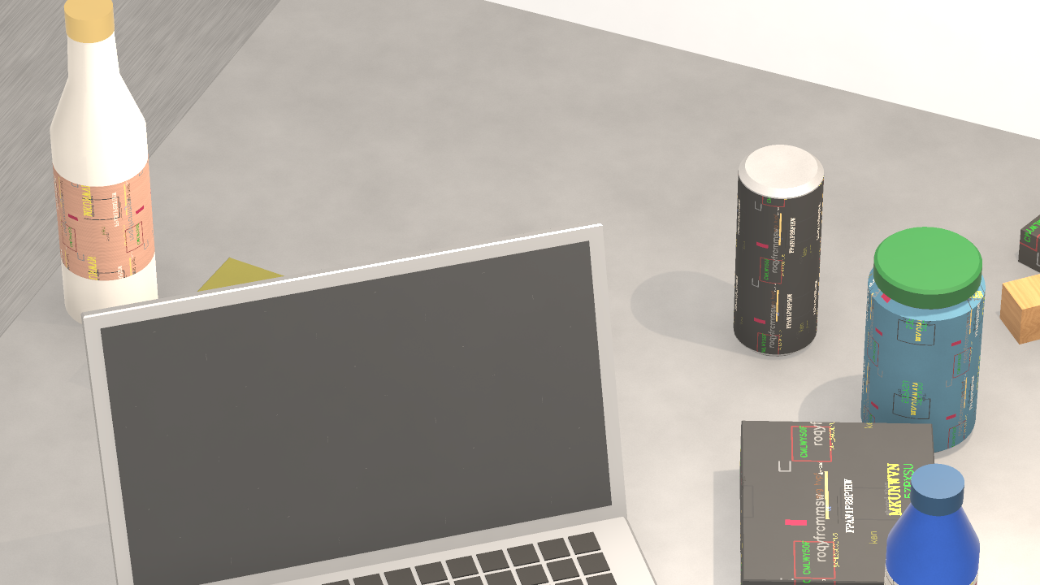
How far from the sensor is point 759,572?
2.68 meters

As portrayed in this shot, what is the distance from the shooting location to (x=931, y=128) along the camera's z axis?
3.09m

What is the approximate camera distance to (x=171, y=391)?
2658 mm

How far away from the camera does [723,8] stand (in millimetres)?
3416

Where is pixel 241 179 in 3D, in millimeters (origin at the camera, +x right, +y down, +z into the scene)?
(-185, -75, 3047)

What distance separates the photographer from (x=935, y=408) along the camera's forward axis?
2796 millimetres

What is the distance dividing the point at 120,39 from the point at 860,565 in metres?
1.96

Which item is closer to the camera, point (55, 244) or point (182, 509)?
point (182, 509)

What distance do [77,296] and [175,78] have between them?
1558 mm

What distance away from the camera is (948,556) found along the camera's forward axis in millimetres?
2577

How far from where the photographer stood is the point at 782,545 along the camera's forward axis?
270.2 cm

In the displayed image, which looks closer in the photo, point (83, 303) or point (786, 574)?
point (786, 574)

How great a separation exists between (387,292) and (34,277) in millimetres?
1590

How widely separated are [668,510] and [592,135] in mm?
383

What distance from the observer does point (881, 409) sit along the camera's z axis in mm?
2810

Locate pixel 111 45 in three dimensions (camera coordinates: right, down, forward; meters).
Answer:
(-0.251, -0.152, 2.814)

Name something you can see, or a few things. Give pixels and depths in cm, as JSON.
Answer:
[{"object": "can", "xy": [777, 249], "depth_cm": 284.1}, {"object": "bottle", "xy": [101, 172], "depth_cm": 284.6}]
